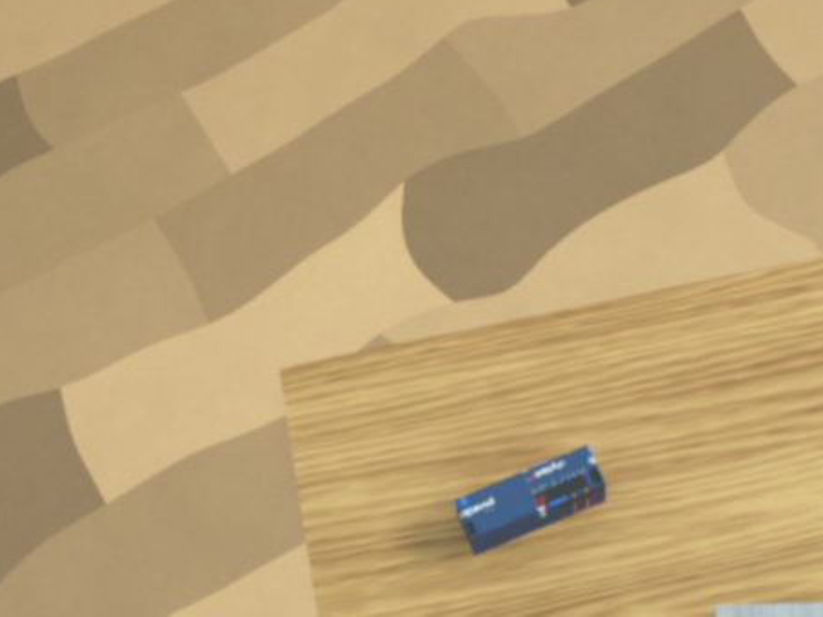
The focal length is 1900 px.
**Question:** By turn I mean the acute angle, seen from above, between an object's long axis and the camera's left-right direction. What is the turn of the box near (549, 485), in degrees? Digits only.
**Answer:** 22

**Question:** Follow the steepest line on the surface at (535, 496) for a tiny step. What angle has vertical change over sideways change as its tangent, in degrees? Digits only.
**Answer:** 0

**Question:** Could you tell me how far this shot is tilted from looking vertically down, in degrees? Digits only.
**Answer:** 24

